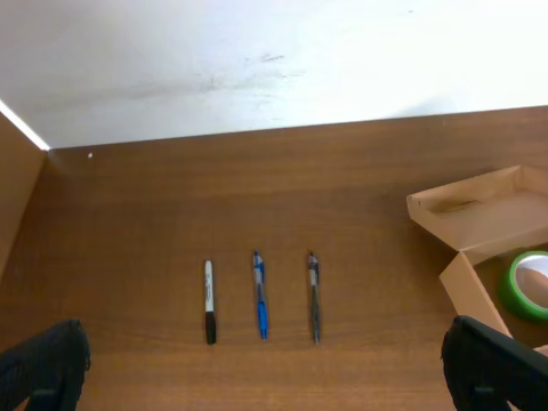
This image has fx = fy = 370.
[INFO] farthest of pixel (523, 210) and pixel (224, 212): Pixel (224, 212)
[INFO] pixel (153, 307) depth from viewpoint: 60 centimeters
[INFO] pixel (193, 211) depth from viewpoint: 68 centimeters
[INFO] camera depth of pixel (85, 383): 55 centimeters
[INFO] lens-to-pixel (435, 227) distance: 54 centimeters
[INFO] est. distance pixel (523, 210) to pixel (306, 138): 38 centimeters
[INFO] pixel (306, 138) camera range: 74 centimeters
